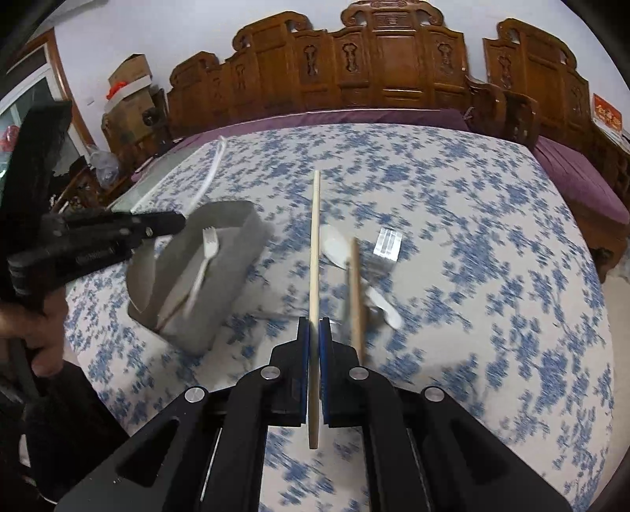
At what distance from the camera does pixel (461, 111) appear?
833 mm

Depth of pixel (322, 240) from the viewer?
302 mm

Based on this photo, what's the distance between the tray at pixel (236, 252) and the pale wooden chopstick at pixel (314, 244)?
157 mm

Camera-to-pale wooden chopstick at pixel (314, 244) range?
151 mm

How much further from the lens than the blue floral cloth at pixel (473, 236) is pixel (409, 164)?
131 mm

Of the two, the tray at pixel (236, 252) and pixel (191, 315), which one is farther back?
The tray at pixel (236, 252)

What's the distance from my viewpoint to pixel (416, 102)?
911 mm

